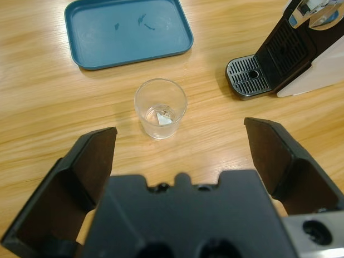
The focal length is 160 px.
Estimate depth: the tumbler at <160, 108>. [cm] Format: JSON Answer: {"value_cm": 31.3}
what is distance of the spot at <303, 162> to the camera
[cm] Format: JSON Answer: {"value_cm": 6.9}
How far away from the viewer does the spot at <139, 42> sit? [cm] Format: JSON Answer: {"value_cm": 35.2}
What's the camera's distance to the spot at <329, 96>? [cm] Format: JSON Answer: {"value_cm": 35.6}
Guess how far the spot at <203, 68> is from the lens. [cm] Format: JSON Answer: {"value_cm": 34.9}
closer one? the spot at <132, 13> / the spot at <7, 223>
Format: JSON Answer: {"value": "spot at <7, 223>"}
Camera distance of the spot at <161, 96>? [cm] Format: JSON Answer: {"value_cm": 32.1}
